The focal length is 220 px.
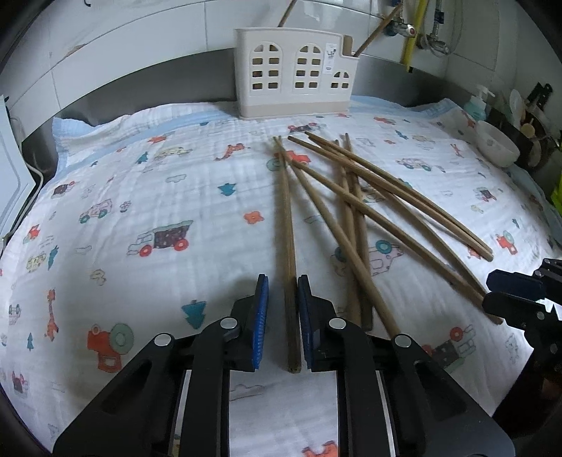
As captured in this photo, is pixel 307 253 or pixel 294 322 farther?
pixel 307 253

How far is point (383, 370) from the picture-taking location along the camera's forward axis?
6.0 centimetres

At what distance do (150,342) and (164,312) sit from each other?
54 millimetres

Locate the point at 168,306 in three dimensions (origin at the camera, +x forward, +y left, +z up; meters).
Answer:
(0.114, 0.071, -0.049)

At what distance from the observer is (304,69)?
0.245 m

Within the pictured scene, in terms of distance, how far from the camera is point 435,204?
164 mm

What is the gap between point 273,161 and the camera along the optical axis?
213 millimetres

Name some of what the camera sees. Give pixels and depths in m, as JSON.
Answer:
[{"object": "caddy", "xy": [295, 73], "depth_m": 0.249}]

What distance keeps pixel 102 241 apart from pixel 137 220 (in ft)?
0.138

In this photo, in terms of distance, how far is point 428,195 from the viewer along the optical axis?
18.8cm

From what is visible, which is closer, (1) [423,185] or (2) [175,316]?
(2) [175,316]

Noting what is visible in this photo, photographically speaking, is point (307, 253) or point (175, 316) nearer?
point (175, 316)

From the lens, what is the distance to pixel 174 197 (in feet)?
0.581

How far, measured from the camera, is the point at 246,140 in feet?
0.808

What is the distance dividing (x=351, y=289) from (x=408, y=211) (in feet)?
0.303

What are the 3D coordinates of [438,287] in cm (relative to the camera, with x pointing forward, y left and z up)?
(12.3, -11.2, -4.3)

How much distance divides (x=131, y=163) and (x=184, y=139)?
0.260 feet

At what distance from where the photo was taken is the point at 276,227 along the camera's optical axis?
0.514 ft
